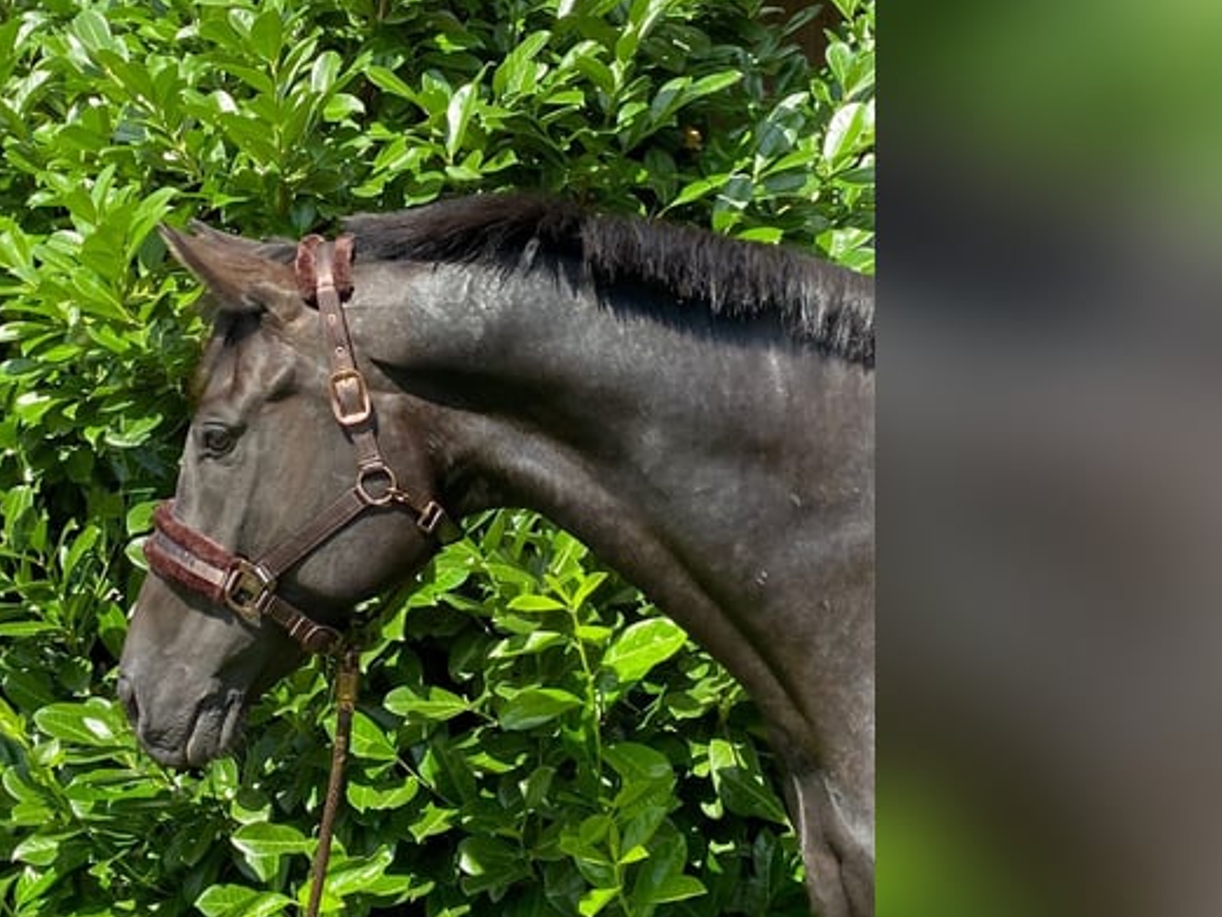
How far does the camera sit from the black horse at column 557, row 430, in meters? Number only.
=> 2.48
